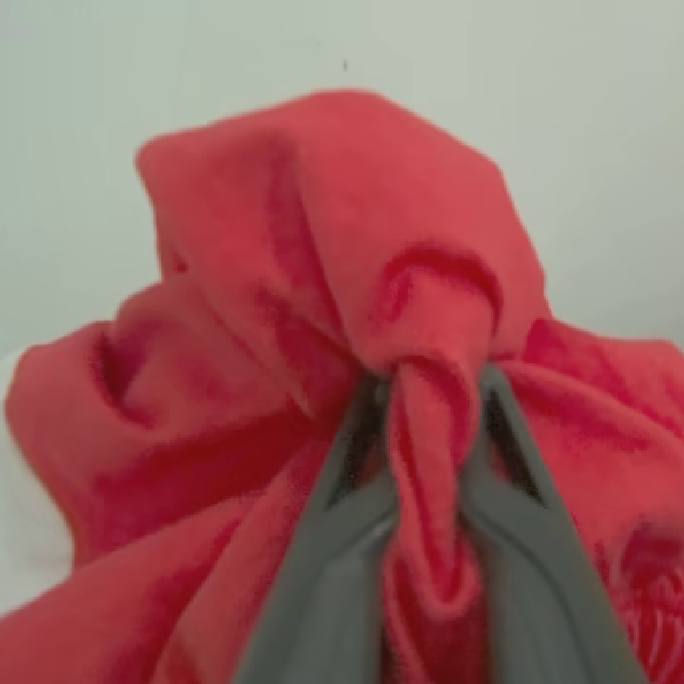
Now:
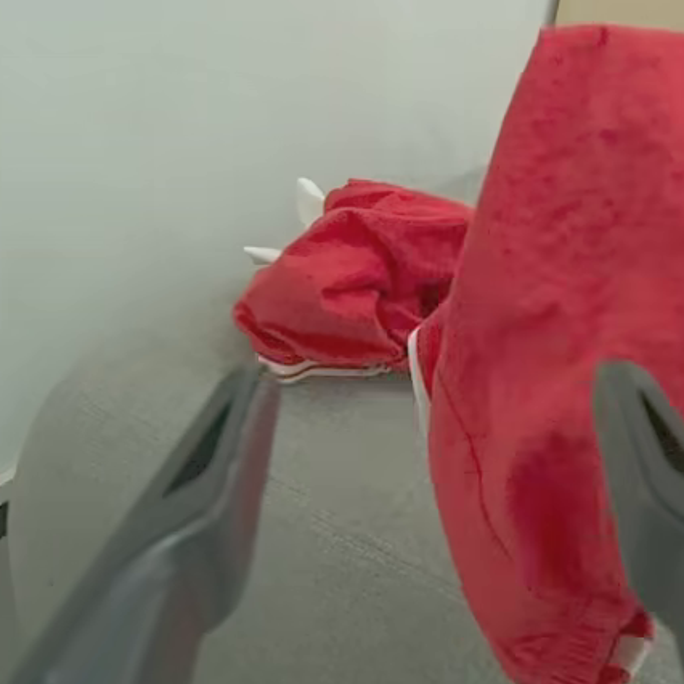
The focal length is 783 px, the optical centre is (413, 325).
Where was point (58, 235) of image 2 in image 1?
hidden
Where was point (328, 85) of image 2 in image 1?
out of view
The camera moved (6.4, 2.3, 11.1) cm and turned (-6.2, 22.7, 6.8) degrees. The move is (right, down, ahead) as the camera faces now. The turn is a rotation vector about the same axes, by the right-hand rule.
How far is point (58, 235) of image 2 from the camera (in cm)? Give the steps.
In image 1: hidden, so can't triangulate
Estimated depth ≈ 73.7 cm
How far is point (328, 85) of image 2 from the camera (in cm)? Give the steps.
In image 1: out of view, so can't triangulate
Estimated depth ≈ 104.5 cm
